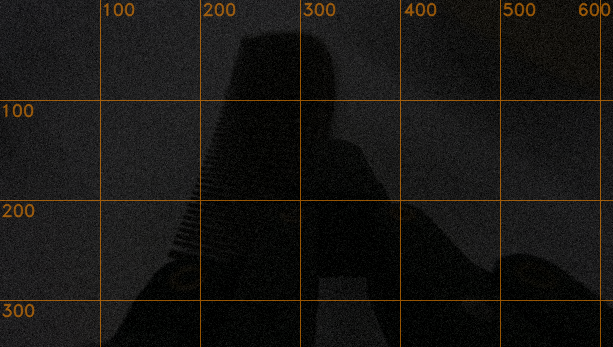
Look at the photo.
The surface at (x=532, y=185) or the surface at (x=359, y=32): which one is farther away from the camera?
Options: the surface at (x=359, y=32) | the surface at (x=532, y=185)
the surface at (x=359, y=32)

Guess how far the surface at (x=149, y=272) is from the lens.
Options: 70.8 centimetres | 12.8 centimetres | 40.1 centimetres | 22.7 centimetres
12.8 centimetres

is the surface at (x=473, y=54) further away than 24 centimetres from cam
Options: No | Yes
No

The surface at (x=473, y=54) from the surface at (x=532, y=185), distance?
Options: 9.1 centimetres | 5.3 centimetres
5.3 centimetres

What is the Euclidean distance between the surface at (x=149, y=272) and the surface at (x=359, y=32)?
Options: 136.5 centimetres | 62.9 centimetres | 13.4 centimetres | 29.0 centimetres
13.4 centimetres

